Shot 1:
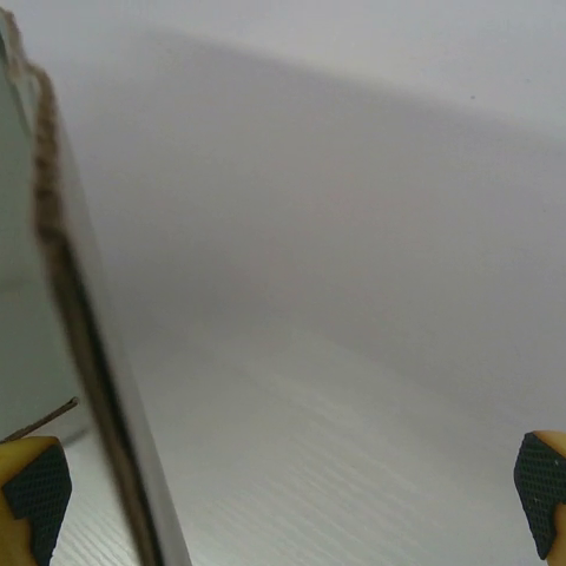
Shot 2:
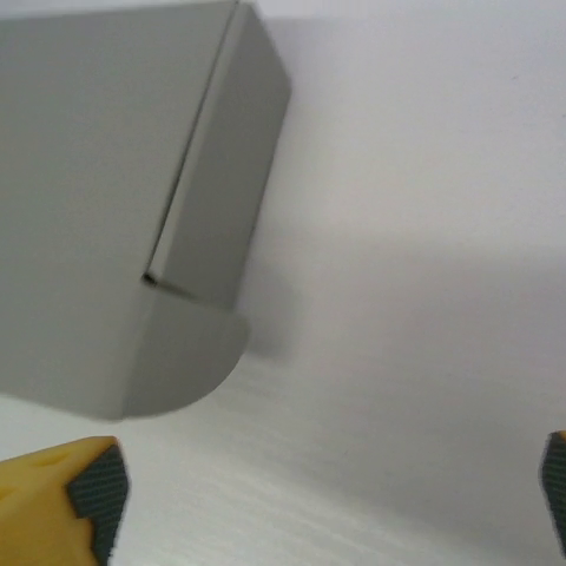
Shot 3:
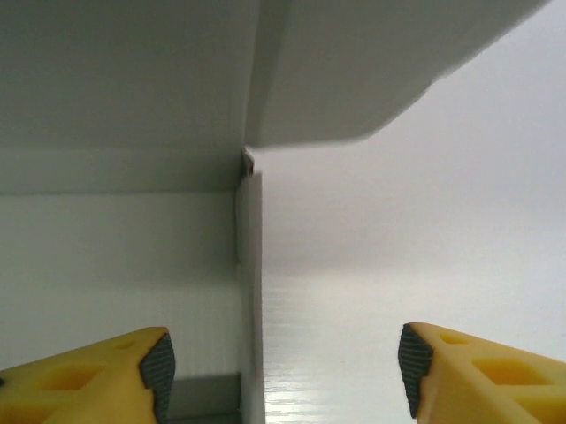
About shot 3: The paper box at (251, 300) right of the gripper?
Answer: Nope.
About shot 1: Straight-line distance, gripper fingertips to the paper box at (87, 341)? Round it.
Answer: 19 cm.
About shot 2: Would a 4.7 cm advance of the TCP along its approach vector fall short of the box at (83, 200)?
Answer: Yep.
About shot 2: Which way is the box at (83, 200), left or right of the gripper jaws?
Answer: Left.
